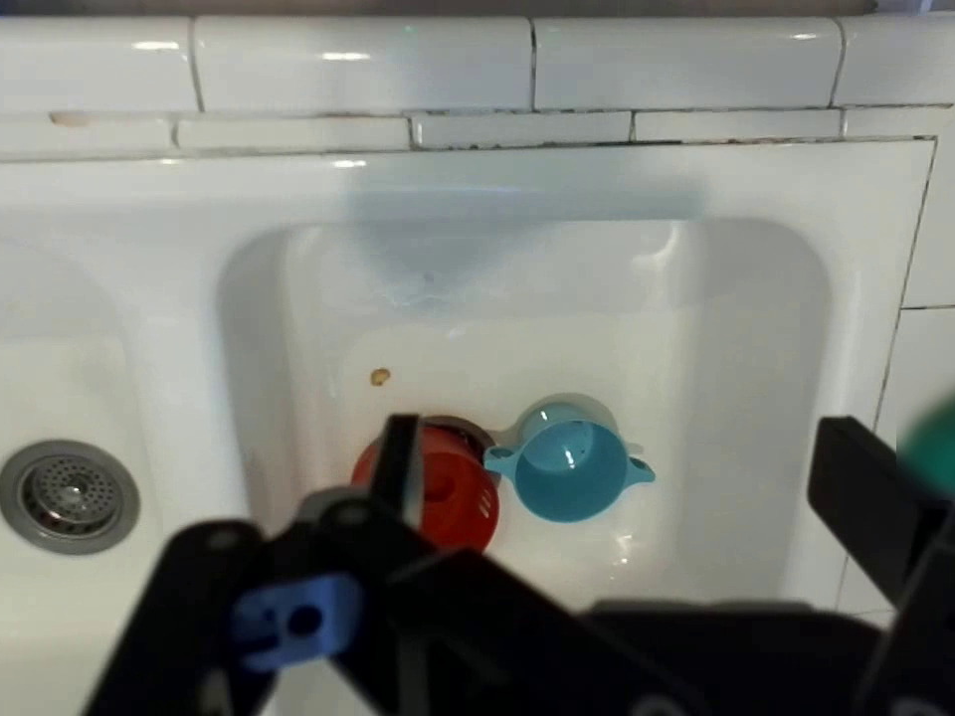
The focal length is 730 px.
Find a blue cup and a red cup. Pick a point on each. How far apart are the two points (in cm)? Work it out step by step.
Blue cup: at (572, 470), depth ≈ 65.9 cm
Red cup: at (462, 498), depth ≈ 65.0 cm
Offset across the image ≈ 10.2 cm
Depth offset = 65.9 - 65.0 = 0.9 cm
Distance = √(offset across the image² + depth offset²) = √(10.2² + 0.9²) = 10.2 cm
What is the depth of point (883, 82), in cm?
37.6
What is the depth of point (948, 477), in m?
0.421
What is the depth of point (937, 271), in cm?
41.9
